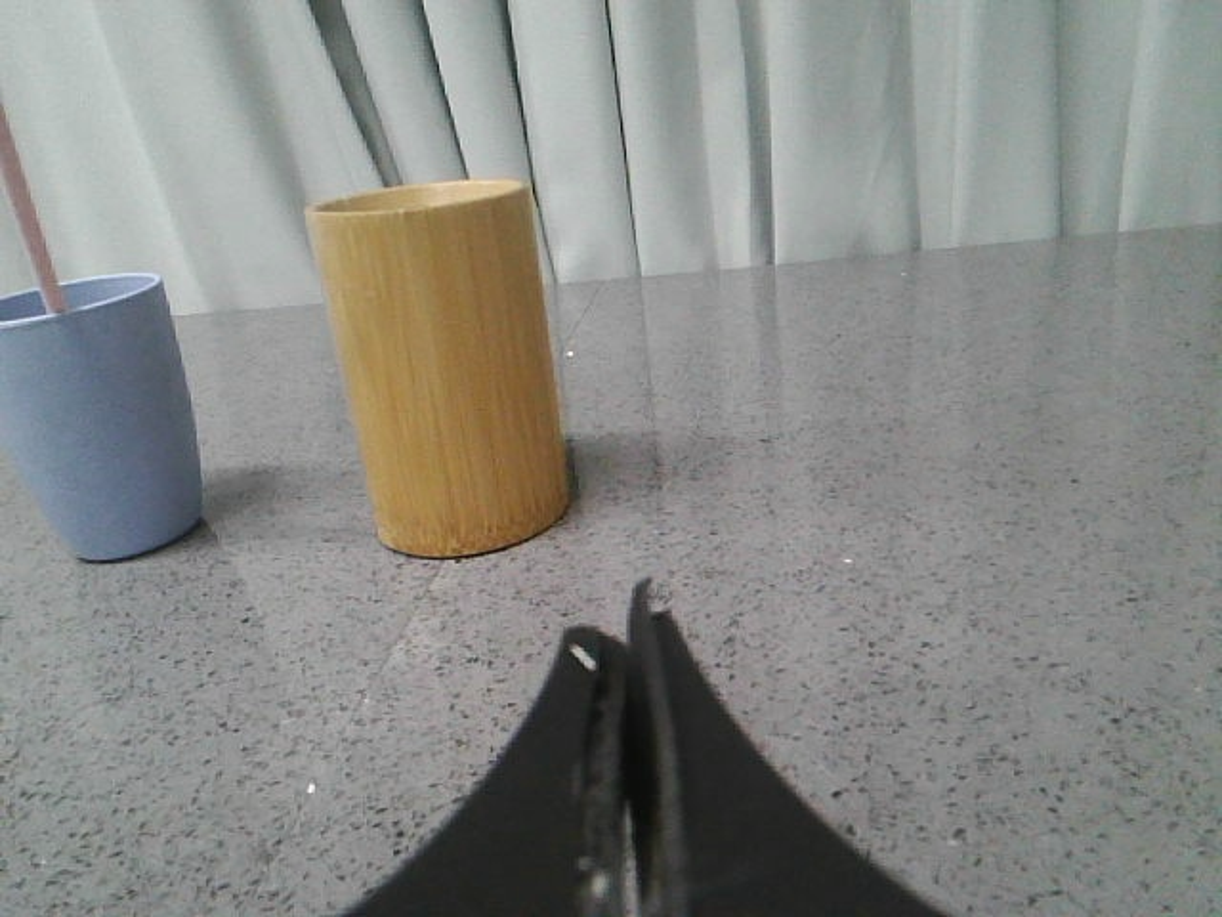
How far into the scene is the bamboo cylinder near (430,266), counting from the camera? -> 31.7 centimetres.
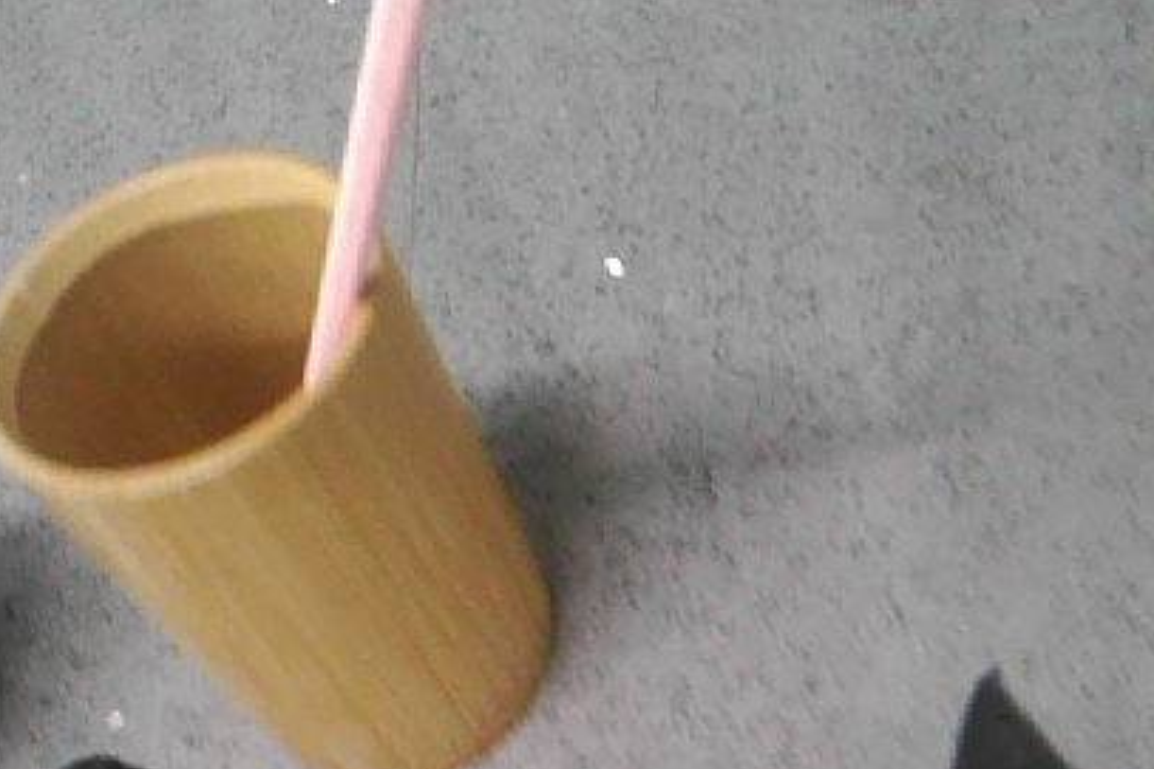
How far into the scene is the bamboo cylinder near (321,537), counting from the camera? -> 25.8 centimetres.
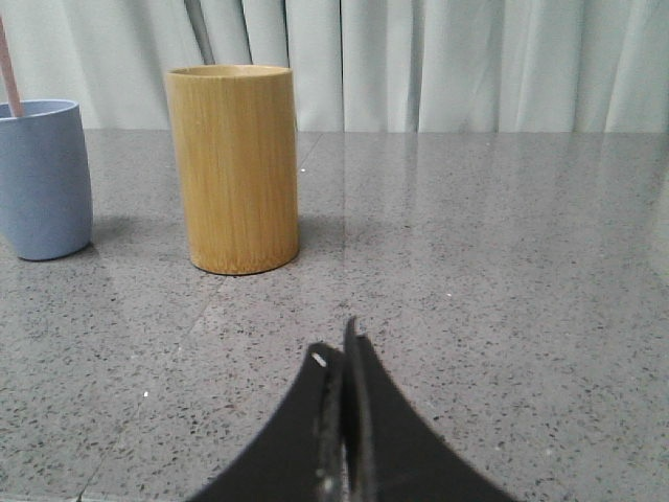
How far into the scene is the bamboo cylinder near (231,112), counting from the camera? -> 30.9 centimetres.
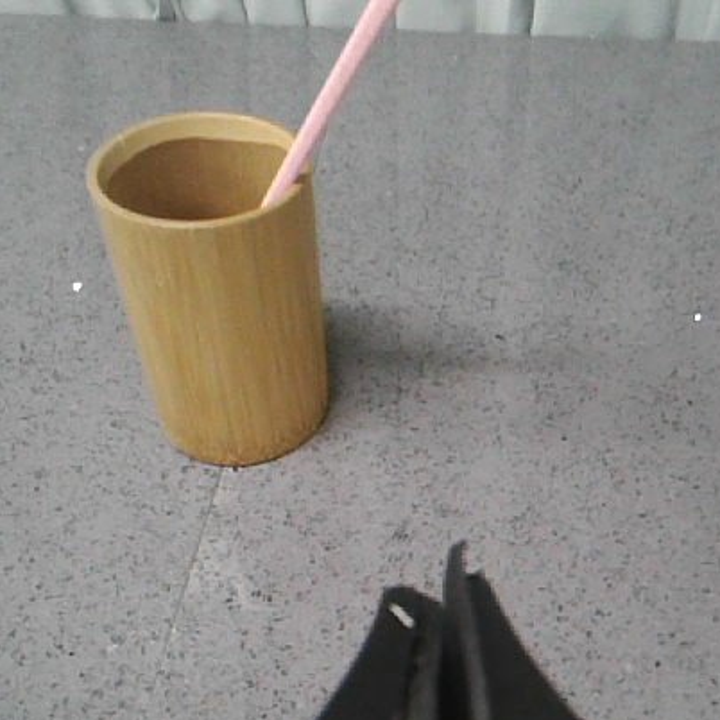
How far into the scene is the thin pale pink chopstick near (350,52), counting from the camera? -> 28.5 centimetres.
